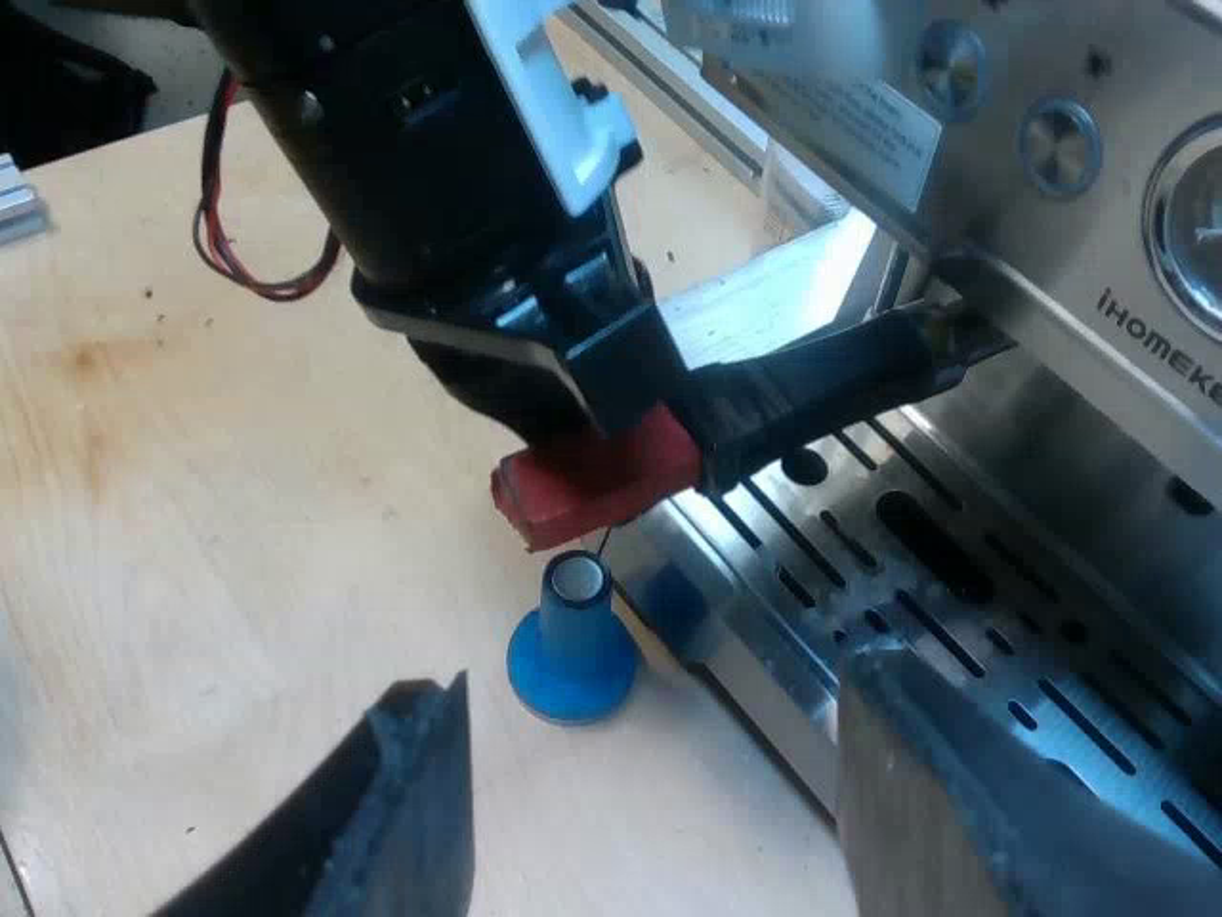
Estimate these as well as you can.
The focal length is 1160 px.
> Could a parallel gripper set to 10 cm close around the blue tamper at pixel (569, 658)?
Yep
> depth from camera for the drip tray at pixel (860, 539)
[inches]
17.5
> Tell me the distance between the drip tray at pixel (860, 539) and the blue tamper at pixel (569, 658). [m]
0.119
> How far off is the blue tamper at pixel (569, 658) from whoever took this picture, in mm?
432
